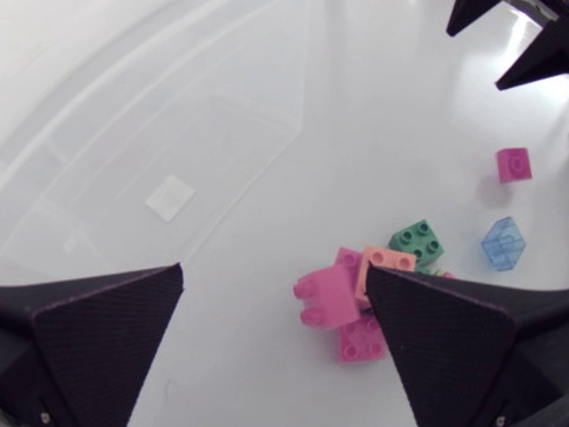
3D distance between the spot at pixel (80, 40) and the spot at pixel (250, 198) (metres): 0.546
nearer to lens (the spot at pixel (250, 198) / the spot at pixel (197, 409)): spot at pixel (197, 409)
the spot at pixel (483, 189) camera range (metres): 0.247
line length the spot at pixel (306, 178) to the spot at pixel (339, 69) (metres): 0.177
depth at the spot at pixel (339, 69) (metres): 0.350
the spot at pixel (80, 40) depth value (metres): 0.441
